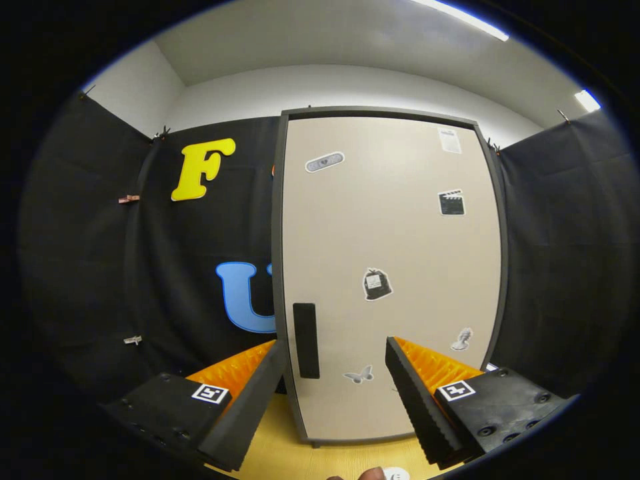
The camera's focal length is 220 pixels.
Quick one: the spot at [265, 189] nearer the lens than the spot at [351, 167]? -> no
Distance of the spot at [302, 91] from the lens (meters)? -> roughly 0.929 m
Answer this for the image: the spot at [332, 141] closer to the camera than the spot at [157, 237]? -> yes
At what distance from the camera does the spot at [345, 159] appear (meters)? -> roughly 0.314 m
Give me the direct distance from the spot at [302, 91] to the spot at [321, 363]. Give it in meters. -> roughly 1.330 m
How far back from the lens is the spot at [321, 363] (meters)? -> roughly 0.294 m
